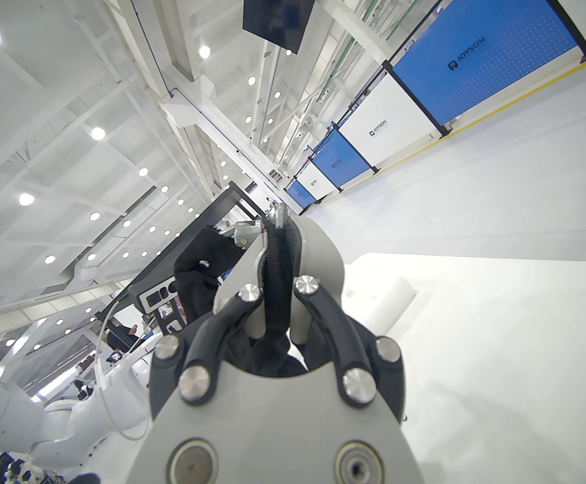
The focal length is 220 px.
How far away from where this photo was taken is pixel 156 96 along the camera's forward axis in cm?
361.0

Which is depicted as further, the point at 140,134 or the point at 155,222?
the point at 155,222

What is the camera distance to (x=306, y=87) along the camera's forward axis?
570.2cm

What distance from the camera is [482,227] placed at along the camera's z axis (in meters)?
1.178

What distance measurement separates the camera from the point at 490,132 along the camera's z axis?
5.936 feet

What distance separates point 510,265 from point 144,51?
3973 mm

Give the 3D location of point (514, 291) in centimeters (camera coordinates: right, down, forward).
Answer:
(28.0, 6.4, 23.6)

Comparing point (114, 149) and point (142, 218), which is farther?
point (142, 218)

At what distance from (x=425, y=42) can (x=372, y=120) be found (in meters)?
1.093

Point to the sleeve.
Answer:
(196, 269)

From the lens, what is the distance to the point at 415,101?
2554 millimetres

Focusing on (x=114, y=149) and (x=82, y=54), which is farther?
(x=114, y=149)

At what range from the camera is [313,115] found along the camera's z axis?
5891mm

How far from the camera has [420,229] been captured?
1.641m

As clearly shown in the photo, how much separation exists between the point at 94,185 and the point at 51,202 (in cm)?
76.8

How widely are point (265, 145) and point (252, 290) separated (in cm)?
666.5

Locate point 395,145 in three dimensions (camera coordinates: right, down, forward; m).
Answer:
(1.704, -1.325, 3.112)

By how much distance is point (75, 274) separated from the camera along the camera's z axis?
5326mm
